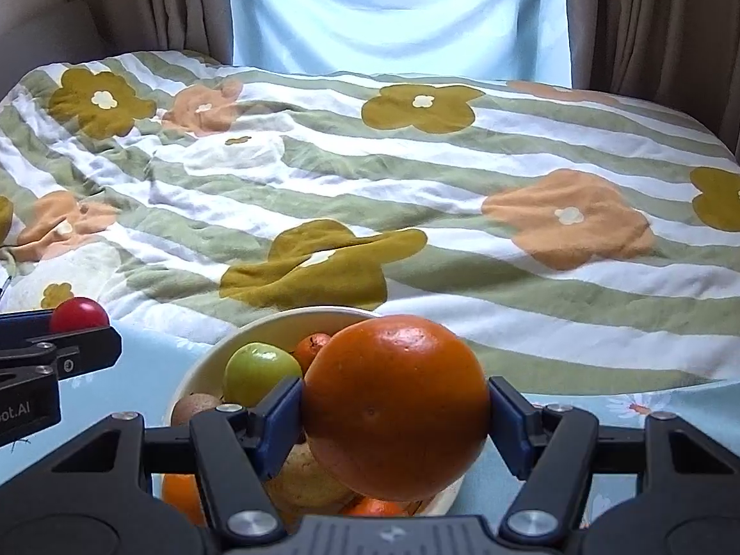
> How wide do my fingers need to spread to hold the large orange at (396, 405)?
2.0 inches
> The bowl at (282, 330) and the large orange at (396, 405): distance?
9.5 inches
